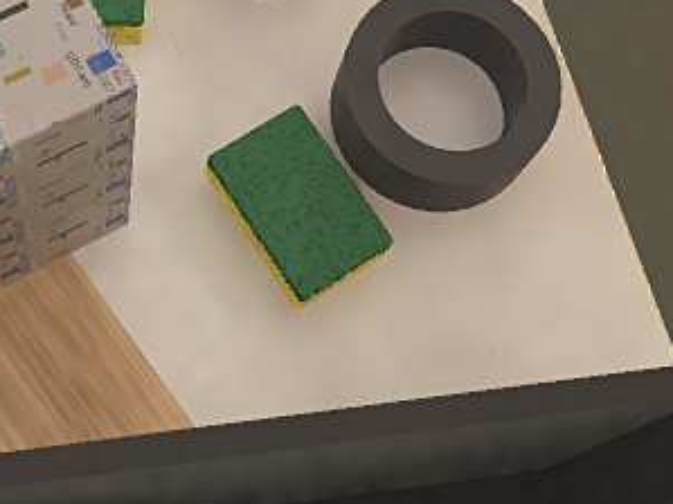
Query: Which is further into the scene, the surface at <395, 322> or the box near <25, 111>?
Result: surface at <395, 322>
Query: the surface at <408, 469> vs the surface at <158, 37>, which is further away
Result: surface at <158, 37>
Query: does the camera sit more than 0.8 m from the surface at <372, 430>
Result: no
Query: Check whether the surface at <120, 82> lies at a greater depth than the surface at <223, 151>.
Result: no
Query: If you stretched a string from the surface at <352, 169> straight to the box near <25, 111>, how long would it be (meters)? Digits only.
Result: 0.259
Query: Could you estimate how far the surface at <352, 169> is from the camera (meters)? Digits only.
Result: 0.790
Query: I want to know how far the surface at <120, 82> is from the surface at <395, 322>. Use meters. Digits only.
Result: 0.250
